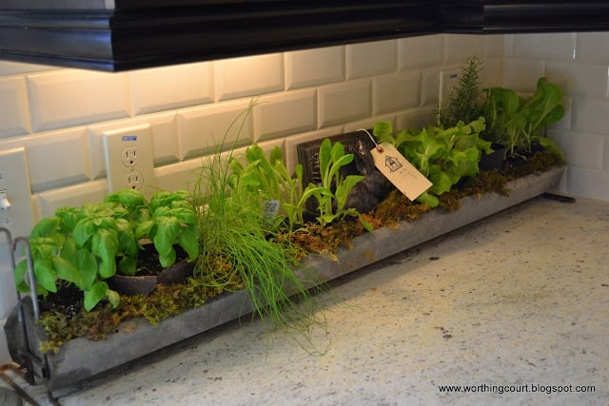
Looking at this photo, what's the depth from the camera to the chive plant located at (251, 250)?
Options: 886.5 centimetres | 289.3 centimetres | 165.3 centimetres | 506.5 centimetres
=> 165.3 centimetres
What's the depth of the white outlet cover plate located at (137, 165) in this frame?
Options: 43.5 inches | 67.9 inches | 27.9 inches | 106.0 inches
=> 67.9 inches
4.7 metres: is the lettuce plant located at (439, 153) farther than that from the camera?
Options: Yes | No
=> No
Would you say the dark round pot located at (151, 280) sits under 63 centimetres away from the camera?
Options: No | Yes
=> No
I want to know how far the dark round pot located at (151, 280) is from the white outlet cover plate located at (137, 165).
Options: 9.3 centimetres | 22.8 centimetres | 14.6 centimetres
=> 22.8 centimetres
